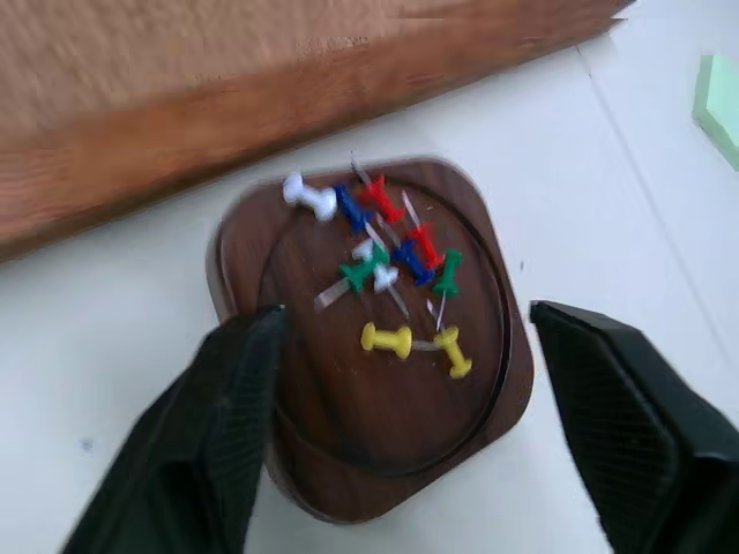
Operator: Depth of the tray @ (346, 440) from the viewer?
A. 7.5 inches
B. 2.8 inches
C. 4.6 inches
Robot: C.
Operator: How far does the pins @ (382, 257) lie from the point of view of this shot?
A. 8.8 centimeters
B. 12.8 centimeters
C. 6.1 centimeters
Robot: B.
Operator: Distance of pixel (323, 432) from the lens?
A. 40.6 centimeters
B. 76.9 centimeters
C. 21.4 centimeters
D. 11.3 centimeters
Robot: D.
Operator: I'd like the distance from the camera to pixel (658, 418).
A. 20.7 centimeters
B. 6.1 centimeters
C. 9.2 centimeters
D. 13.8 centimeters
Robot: B.
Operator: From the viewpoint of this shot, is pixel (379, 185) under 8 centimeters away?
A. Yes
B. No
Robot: B.
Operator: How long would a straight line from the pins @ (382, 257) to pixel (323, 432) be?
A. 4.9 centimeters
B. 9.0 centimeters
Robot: A.
